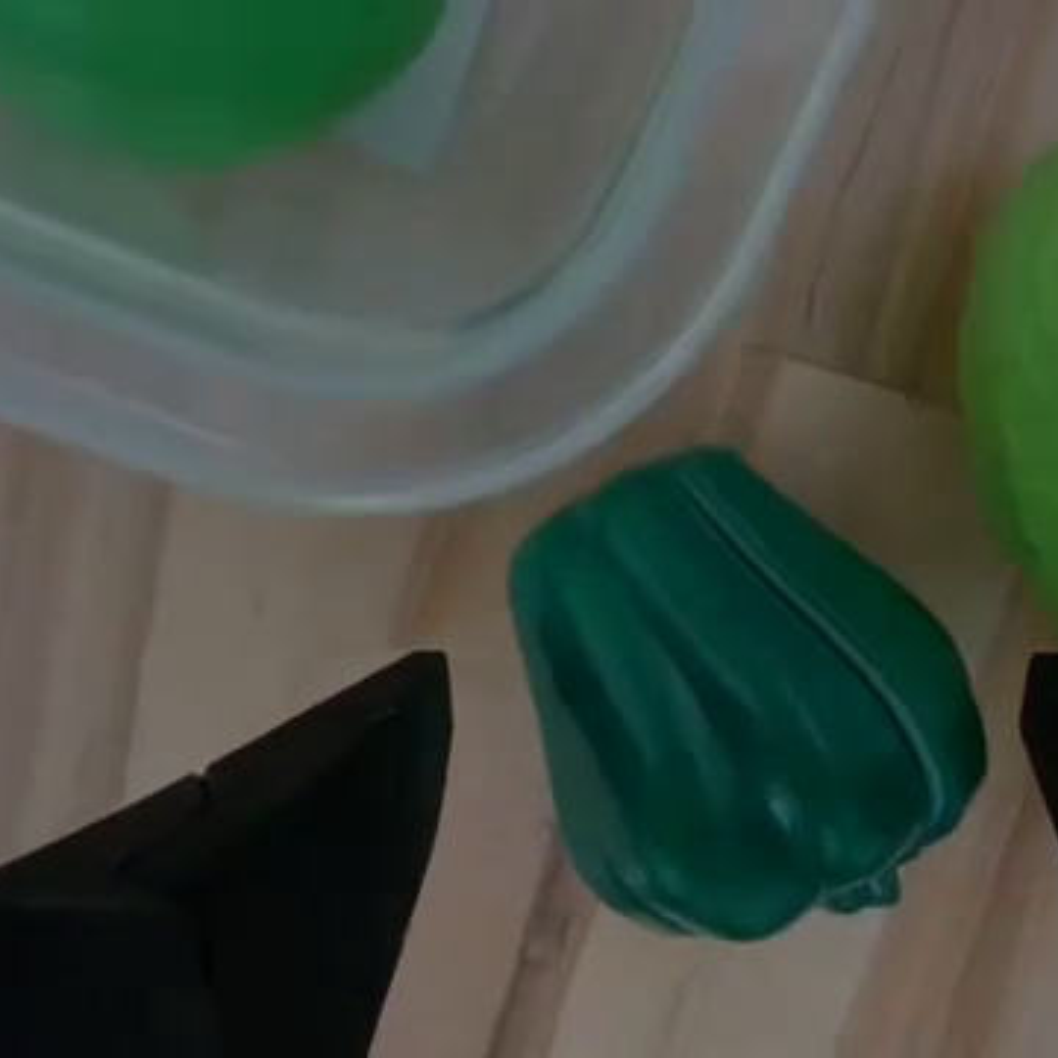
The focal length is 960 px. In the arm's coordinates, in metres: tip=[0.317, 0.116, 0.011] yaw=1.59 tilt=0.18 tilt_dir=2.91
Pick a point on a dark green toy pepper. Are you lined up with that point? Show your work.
Dark green toy pepper: at (747, 674)
Going straight down, the gripper lands at: (741, 705)
Gap right in the image ~ -0.001 m
Gap up in the image ~ 0.009 m
Image right, in the arm's axes = (cos(yaw), sin(yaw)) = (cos(1.59), sin(1.59)) = (-0.019, 1.000)
Image up, in the arm's axes = (-sin(yaw), cos(yaw)) = (-1.000, -0.019)
Move = gap right * image right + gap up * image up = -0.001 * (-0.019, 1.000) + 0.009 * (-1.000, -0.019) = (-0.009, -0.001) m
Target = tip + move = (0.317, 0.116) + (-0.009, -0.001) = (0.308, 0.115) m
Distance to move = sqrt((-0.009)**2 + (-0.001)**2) = 0.009 m
Lined up (within 0.02 m)? 0.009 < 0.02, so yes
